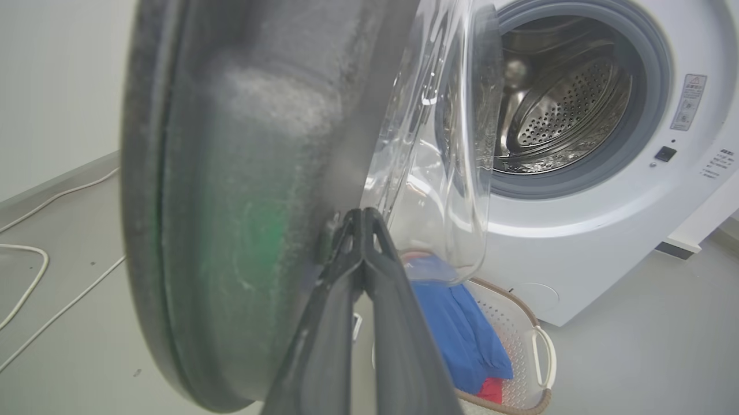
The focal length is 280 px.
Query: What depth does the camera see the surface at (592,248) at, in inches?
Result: roughly 21.6 in
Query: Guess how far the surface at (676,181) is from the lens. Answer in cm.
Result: roughly 43.9 cm
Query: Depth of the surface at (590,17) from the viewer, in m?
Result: roughly 0.377 m
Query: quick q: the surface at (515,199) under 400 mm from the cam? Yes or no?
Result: no
